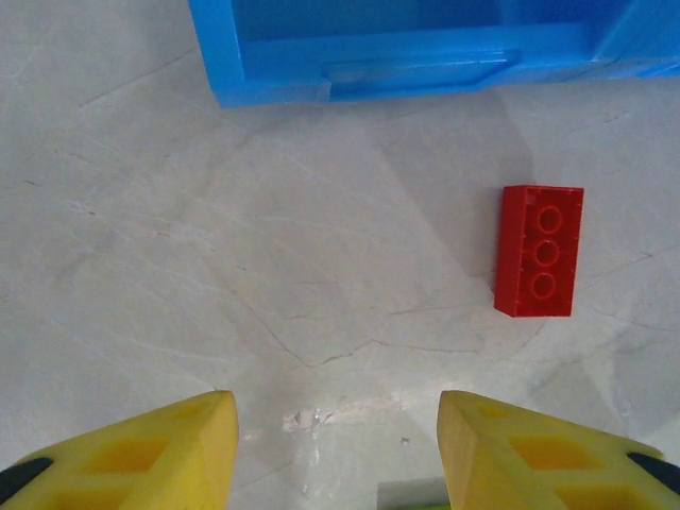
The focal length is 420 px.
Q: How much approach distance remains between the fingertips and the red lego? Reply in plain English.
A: Approx. 114 millimetres.
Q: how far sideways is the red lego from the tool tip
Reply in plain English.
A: Looks like 99 millimetres to the right.
